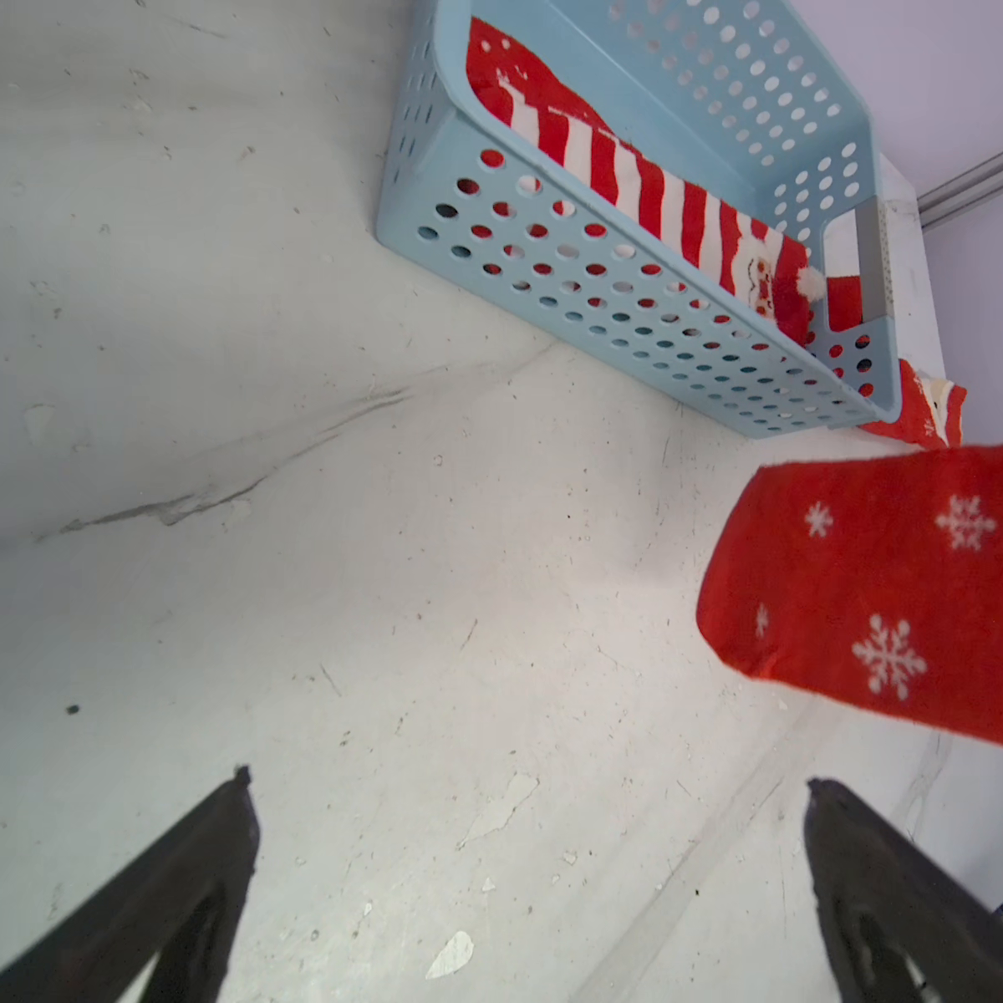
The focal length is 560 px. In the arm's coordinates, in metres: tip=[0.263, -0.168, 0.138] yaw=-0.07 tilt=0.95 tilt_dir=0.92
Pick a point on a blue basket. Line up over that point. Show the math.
Blue basket: pixel (710, 81)
Going straight down, the gripper lands at: (322, 741)
Error right in the picture ≈ 0.187 m
Error up in the picture ≈ 0.353 m
Picture right, in the arm's axes = (cos(yaw), sin(yaw)) = (cos(-0.07), sin(-0.07)) = (0.998, -0.070)
Picture up, in the arm's axes = (-sin(yaw), cos(yaw)) = (0.070, 0.998)
Move = error right × picture right + error up × picture up = 0.187 × (0.998, -0.070) + 0.353 × (0.070, 0.998) = (0.211, 0.339) m
Goal = tip + move = (0.263, -0.168) + (0.211, 0.339) = (0.474, 0.171) m
Distance to move = √(0.211² + 0.339²) = 0.399 m
Lined up before moving (within 0.02 m)? 0.399 ≥ 0.02, so no
